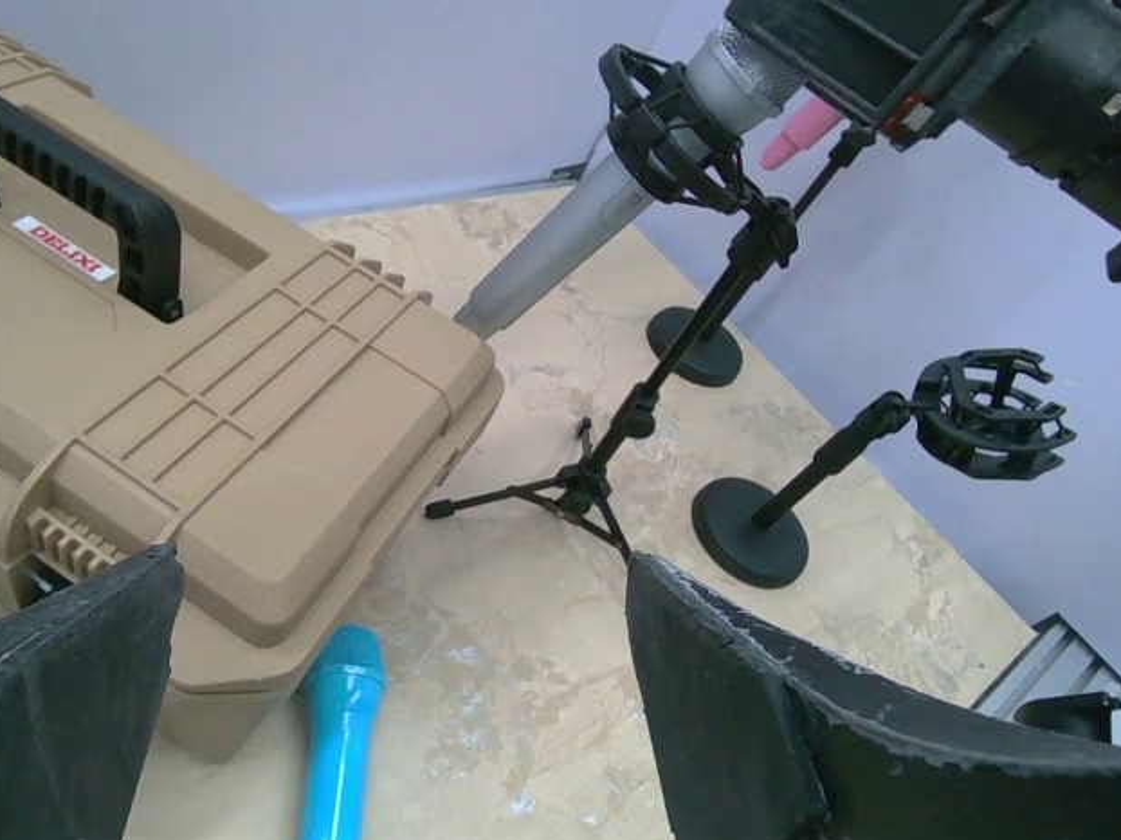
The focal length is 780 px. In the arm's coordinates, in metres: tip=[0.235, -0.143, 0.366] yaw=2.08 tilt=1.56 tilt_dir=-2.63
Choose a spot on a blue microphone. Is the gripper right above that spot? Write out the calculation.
Blue microphone: pixel (346, 676)
Going straight down, the gripper lands: below the image
Error right in the image ≈ 0.036 m
Error up in the image ≈ 0.118 m
Image right, in the arm's axes = (cos(yaw), sin(yaw)) = (cos(2.08), sin(2.08)) = (-0.487, 0.873)
Image up, in the arm's axes = (-sin(yaw), cos(yaw)) = (-0.873, -0.487)
Move = error right · image right + error up · image up = 0.036 · (-0.487, 0.873) + 0.118 · (-0.873, -0.487) = (-0.121, -0.026) m
Goal = tip + move = (0.235, -0.143) + (-0.121, -0.026) = (0.114, -0.169) m
Length of the move = √((-0.121)² + (-0.026)²) = 0.124 m
Lined up (within 0.02 m)? 0.124 ≥ 0.02, so no
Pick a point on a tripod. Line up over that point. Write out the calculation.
Tripod: pixel (766, 238)
Going straight down, the gripper lands: below the image
Error right in the image ≈ 0.208 m
Error up in the image ≈ 0.281 m
Image right, in the arm's axes = (cos(yaw), sin(yaw)) = (cos(2.08), sin(2.08)) = (-0.487, 0.873)
Image up, in the arm's axes = (-sin(yaw), cos(yaw)) = (-0.873, -0.487)
Move = error right · image right + error up · image up = 0.208 · (-0.487, 0.873) + 0.281 · (-0.873, -0.487) = (-0.347, 0.045) m
Goal = tip + move = (0.235, -0.143) + (-0.347, 0.045) = (-0.112, -0.098) m
Length of the move = √((-0.347)² + 0.045²) = 0.350 m
Lined up before moving (within 0.02 m)? 0.350 ≥ 0.02, so no
